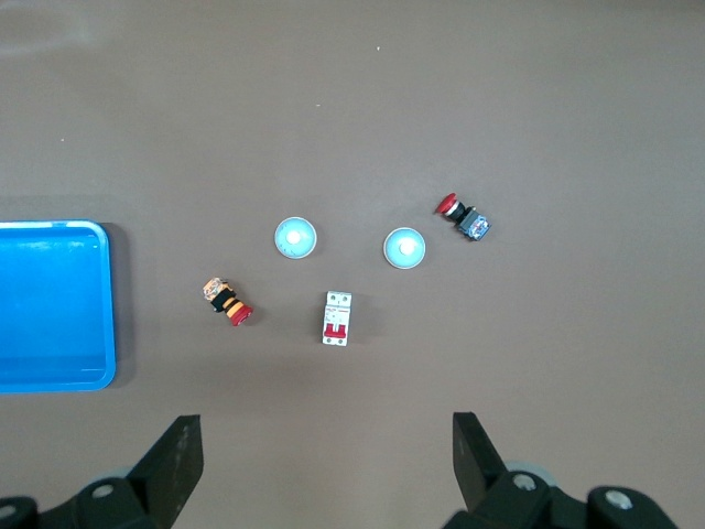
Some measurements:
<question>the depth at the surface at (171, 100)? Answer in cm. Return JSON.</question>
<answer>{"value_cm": 65.7}</answer>
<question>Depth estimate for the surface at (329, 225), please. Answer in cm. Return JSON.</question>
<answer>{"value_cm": 66.7}</answer>
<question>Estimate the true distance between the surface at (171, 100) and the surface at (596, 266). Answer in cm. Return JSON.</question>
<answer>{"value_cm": 71.3}</answer>
